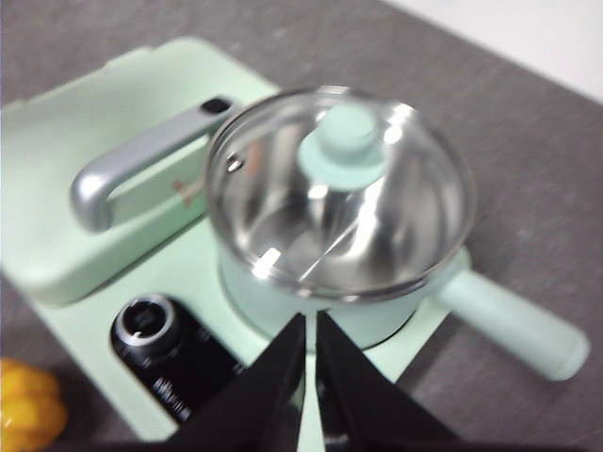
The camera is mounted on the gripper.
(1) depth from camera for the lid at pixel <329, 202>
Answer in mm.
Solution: 300
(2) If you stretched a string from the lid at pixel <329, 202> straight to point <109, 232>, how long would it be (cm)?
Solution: 14.8
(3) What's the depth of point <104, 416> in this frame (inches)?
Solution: 11.7
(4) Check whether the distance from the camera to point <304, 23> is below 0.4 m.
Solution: No.
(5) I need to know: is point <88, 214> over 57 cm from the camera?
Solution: No.
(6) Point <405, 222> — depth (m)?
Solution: 0.286
